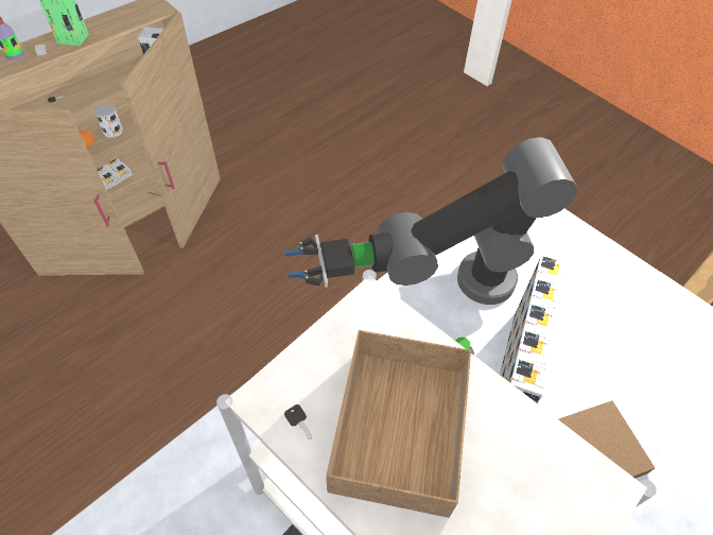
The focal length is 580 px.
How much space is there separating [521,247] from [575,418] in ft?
1.112

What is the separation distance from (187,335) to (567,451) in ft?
5.913

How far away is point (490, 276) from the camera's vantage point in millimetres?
1250

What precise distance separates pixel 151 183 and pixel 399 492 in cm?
240.6

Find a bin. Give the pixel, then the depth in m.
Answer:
(401, 425), 0.720 m

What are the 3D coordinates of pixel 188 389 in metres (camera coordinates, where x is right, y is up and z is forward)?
(-0.613, -0.444, 2.134)

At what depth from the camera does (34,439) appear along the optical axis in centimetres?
201.2

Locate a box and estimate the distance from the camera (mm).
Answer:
[535,329], 1016 mm

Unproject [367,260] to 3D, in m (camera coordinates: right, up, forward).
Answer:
(0.022, 0.013, 1.137)

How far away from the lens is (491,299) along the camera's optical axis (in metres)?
1.271

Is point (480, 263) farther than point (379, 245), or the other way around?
point (480, 263)

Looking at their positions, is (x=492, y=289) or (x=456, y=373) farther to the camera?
(x=492, y=289)

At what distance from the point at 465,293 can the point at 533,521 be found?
679mm

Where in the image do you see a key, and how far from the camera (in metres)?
(297, 418), 0.723 metres

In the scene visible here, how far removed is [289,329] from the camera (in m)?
2.289

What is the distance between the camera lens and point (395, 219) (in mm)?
1154

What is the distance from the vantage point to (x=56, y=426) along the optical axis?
2042 mm

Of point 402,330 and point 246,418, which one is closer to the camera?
point 246,418

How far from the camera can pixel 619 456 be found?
106.3 centimetres

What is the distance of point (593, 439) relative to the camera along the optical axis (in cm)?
108.1
